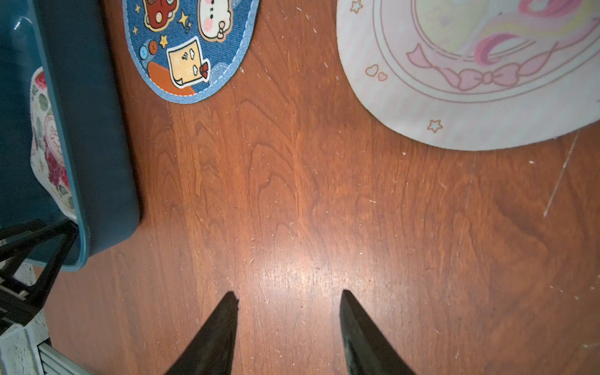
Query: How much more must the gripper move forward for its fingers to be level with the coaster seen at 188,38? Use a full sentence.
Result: Looking down the gripper's axis, the fingertips are behind the coaster seen at 188,38 by 18 cm.
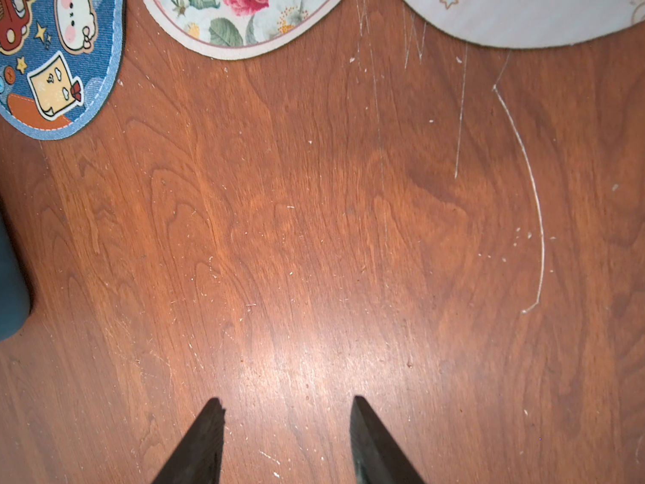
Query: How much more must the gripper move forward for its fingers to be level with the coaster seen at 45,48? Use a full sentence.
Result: Looking down the gripper's axis, the fingertips are behind the coaster seen at 45,48 by 20 cm.
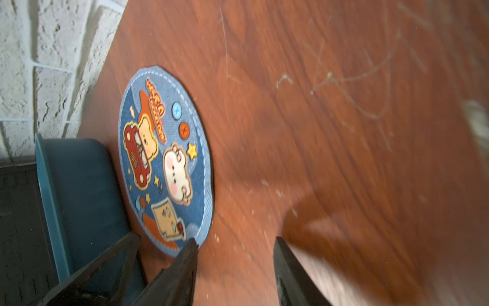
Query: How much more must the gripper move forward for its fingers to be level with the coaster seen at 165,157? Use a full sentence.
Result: Looking down the gripper's axis, the fingertips are behind the coaster seen at 165,157 by 8 cm.
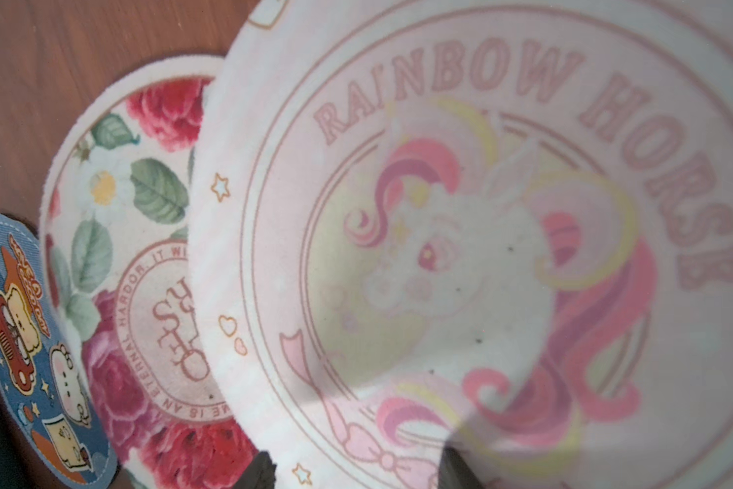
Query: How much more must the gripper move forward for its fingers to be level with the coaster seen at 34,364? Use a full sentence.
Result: Looking down the gripper's axis, the fingertips are behind the coaster seen at 34,364 by 11 cm.
